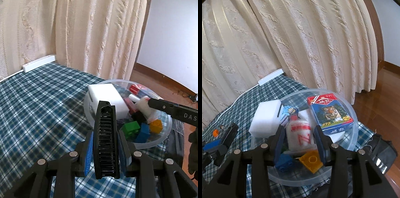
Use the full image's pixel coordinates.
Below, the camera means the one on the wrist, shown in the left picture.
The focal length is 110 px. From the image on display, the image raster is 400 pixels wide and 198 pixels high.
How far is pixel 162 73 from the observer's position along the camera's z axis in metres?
2.128

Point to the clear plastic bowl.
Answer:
[167, 128]

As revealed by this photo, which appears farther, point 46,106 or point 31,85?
point 31,85

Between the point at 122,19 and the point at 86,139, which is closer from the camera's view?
the point at 86,139

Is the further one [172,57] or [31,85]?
[172,57]

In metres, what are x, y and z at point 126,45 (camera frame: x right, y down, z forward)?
(0.314, -0.631, 1.104)

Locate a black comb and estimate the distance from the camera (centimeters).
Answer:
(105, 139), 10.7 centimeters

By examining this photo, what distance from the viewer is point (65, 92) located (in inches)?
12.05

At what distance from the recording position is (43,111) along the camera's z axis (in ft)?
0.790

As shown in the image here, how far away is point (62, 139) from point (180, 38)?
2555mm

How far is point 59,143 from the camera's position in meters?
0.186

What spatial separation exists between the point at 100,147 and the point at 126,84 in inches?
10.70

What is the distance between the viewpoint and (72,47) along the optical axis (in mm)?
540

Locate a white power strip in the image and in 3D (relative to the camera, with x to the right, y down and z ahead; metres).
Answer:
(38, 65), at (-0.289, -0.161, 0.429)

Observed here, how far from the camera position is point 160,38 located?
1740 millimetres

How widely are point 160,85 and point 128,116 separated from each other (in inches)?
86.47

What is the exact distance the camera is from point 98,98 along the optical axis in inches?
8.01

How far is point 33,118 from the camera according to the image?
22.0 cm

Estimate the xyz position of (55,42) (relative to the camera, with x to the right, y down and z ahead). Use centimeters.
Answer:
(-21.4, -27.8, 43.9)

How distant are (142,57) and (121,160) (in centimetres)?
259.5
